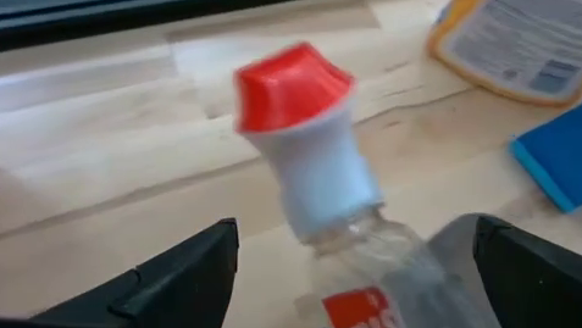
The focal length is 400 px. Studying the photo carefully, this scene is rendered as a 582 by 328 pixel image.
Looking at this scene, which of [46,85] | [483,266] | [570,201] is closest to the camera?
[483,266]

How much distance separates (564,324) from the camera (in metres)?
0.069

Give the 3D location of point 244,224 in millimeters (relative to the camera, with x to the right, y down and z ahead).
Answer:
(-27, 37, 243)

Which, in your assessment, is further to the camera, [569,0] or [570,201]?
[570,201]

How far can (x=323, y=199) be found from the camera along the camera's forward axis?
0.140 meters

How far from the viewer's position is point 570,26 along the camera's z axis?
0.241 metres

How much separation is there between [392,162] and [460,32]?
11.4 centimetres

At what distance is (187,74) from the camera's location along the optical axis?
29.2 cm

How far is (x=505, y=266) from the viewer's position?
0.286 ft

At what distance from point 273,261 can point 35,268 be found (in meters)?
0.128

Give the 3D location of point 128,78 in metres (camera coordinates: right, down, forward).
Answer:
(-0.113, -0.060, 0.287)

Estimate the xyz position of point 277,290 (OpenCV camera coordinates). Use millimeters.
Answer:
(-7, 72, 226)

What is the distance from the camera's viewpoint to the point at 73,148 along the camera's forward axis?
0.848 ft

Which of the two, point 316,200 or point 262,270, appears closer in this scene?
point 316,200

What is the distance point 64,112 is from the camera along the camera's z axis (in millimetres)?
271

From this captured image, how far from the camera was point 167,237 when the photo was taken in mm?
236

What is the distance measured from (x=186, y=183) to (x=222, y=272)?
0.547ft

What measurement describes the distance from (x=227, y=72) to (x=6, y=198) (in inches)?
6.18

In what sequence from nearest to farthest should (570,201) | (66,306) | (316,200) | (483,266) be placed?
(66,306) < (483,266) < (316,200) < (570,201)

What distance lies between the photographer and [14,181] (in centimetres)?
24.6

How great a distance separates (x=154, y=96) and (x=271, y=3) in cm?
12.7

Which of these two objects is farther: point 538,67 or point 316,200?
point 538,67

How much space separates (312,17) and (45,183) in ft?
0.747
